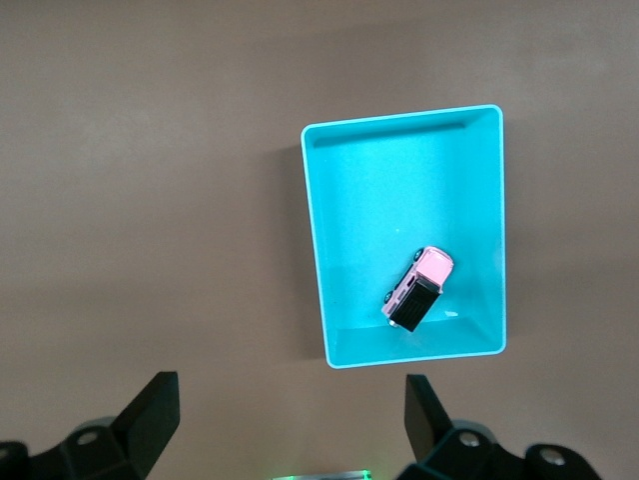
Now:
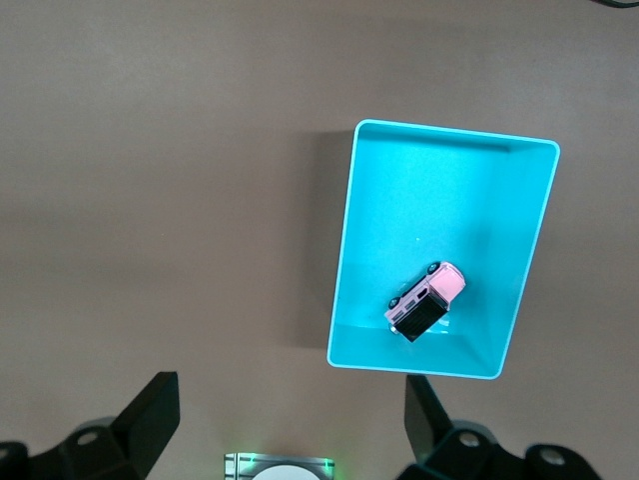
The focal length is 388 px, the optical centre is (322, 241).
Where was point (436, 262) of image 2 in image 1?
[421, 248]
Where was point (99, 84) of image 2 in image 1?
[78, 151]
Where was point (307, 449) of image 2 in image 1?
[340, 463]
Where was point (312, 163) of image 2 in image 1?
[279, 179]
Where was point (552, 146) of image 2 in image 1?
[494, 109]
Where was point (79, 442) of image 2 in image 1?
on the gripper
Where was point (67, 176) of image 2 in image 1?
[66, 239]
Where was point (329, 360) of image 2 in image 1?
[330, 363]
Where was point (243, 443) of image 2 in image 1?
[276, 468]
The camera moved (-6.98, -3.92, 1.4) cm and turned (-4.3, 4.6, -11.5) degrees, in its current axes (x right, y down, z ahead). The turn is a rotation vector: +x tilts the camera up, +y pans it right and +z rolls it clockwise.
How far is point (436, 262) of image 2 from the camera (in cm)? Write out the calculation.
In image 1: (421, 248)
Lens distortion: small
With the camera's turn undone = (421, 248) rotated by (4.3, -4.6, 11.5) degrees = (388, 235)
Shift in x = 388 − 436 = -48 px
Pixels from centre = 388 − 322 = 66 px
Depth = (focal length × move right − pixels from centre × move ahead) / shift = (388 × (-6.98) − 66 × 1.4) / (-48) = (-2708.24 − 92.4) / (-48) = -2800.64 / (-48) = 58.3 cm
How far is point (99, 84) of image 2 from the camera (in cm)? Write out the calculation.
In image 1: (78, 151)
Lens distortion: small
With the camera's turn undone = (78, 151) rotated by (4.3, -4.6, 11.5) degrees = (53, 59)
Shift in x = 53 − 99 = -46 px
Pixels from centre = 53 − 322 = -269 px
Depth = (focal length × move right − pixels from centre × move ahead) / shift = (388 × (-6.98) − (-269) × 1.4) / (-46) = (-2708.24 − (-376.6)) / (-46) = -2331.64 / (-46) = 50.7 cm
